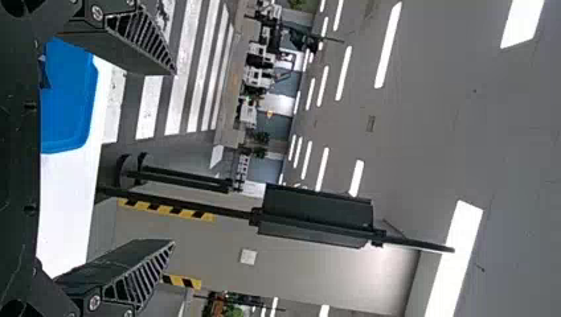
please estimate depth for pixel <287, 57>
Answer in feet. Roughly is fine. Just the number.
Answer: 34
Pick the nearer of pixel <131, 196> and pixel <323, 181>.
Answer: pixel <131, 196>
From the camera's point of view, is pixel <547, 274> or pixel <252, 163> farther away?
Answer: pixel <252, 163>
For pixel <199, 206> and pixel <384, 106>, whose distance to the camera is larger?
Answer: pixel <384, 106>
